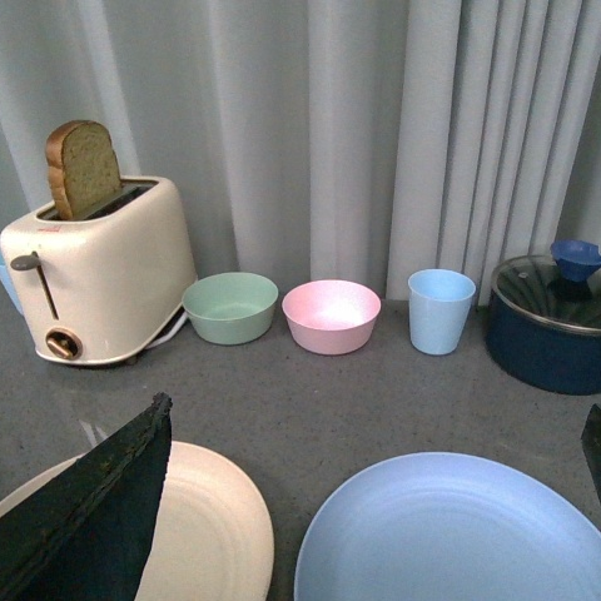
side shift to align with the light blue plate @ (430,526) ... 6.7 centimeters right
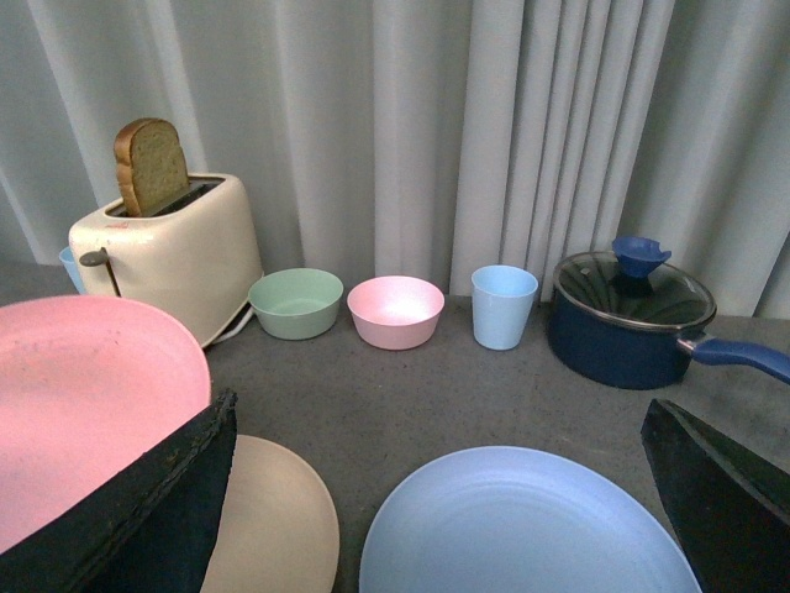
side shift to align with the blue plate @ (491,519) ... 6.7 centimeters right
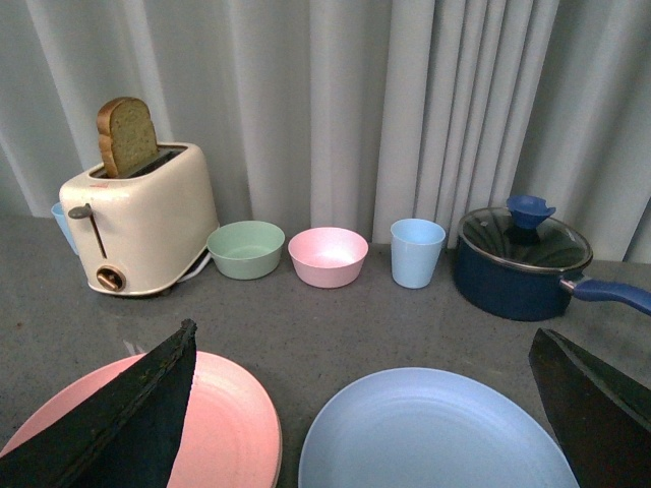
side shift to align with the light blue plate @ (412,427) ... 7.4 centimeters right
